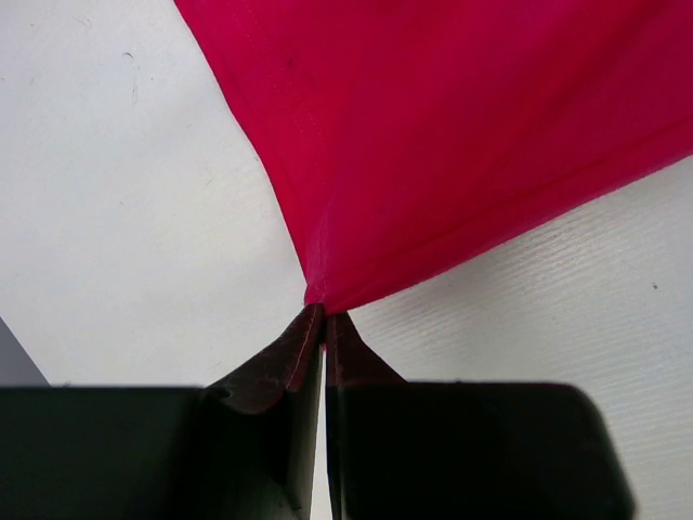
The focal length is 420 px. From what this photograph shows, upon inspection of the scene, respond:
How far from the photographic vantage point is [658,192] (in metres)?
0.157

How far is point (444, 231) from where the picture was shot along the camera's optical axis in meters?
0.176

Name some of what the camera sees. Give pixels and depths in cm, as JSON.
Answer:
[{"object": "red t-shirt", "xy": [456, 129], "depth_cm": 16.6}]

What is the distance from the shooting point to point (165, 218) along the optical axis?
220 mm

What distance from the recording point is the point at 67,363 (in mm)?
278

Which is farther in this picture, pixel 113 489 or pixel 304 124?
pixel 304 124

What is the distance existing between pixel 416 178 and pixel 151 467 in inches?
6.24

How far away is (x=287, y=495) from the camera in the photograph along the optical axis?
0.079 m

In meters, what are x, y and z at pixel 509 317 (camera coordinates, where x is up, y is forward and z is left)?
(-0.023, 0.188, -0.074)

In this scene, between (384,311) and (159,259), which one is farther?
(159,259)

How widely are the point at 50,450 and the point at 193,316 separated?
21.3cm

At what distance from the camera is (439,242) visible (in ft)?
0.582

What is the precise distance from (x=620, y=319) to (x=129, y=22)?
25.3cm

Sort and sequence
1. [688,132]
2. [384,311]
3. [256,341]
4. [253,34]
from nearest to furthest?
[688,132] → [253,34] → [384,311] → [256,341]

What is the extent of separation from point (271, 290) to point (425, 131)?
107mm

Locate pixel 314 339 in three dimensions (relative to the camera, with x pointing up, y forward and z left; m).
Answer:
(-0.020, 0.115, 0.007)

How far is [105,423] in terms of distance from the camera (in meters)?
0.033

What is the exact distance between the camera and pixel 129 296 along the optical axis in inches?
9.61
